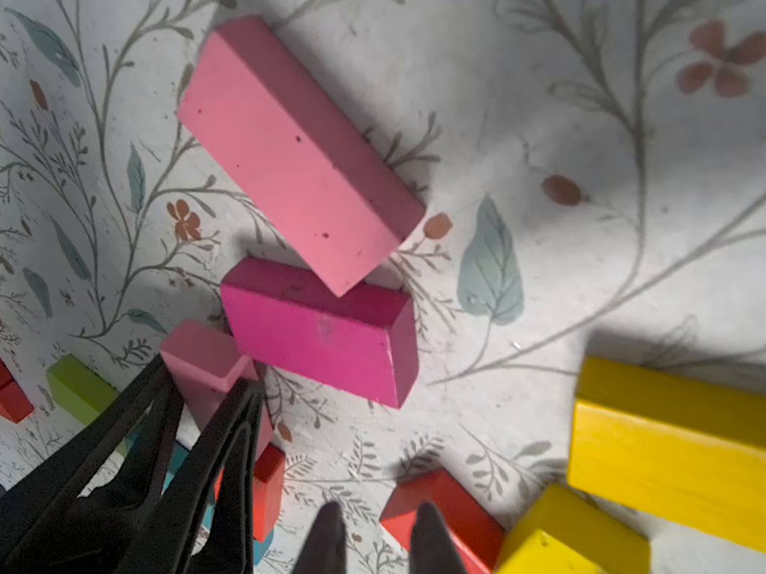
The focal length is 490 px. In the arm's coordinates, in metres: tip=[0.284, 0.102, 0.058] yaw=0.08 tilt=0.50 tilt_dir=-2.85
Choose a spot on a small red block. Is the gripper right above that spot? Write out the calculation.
Small red block: at (466, 518)
Spot straight below the gripper: (478, 347)
Gap right in the image ≈ 0.005 m (as if seen from straight overhead; perspective puts the point's pixel left of the landing spot)
Gap up in the image ≈ -0.066 m
Image right, in the arm's axes = (cos(yaw), sin(yaw)) = (cos(0.08), sin(0.08)) = (0.997, 0.080)
Image up, in the arm's axes = (-sin(yaw), cos(yaw)) = (-0.080, 0.997)
Move = gap right · image right + gap up · image up = 0.005 · (0.997, 0.080) + (-0.066) · (-0.080, 0.997) = (0.010, -0.065) m
Goal = tip + move = (0.284, 0.102) + (0.010, -0.065) = (0.294, 0.037) m
Length of the move = √(0.010² + (-0.065)²) = 0.066 m
Lined up (within 0.02 m)? 0.066 ≥ 0.02, so no
